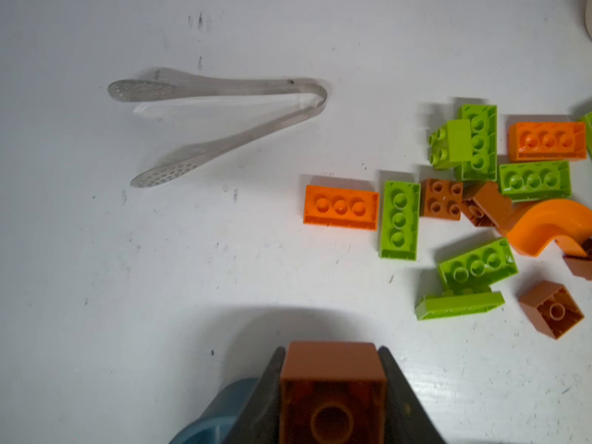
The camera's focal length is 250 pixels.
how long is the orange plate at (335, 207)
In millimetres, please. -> 64
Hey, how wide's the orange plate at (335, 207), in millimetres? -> 31
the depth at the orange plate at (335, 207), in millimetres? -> 218
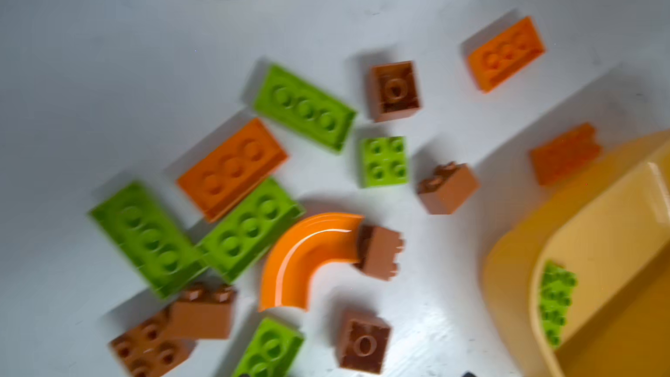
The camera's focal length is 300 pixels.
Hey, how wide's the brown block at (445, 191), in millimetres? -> 27
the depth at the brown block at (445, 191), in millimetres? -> 205
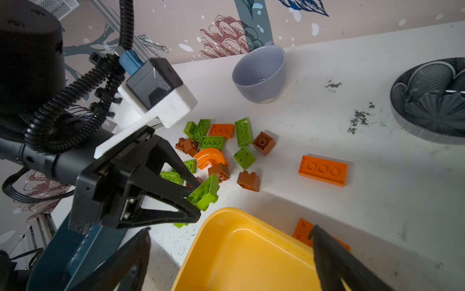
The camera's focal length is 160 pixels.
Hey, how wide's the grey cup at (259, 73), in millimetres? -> 117
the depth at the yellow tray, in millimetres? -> 250
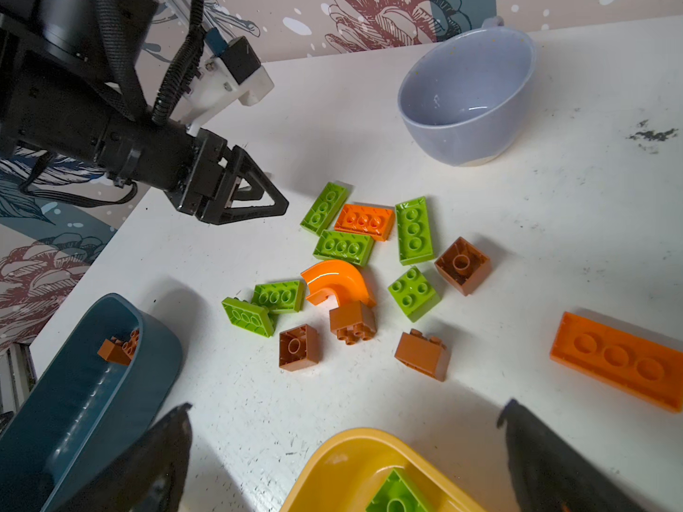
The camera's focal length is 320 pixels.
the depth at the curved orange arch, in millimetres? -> 326
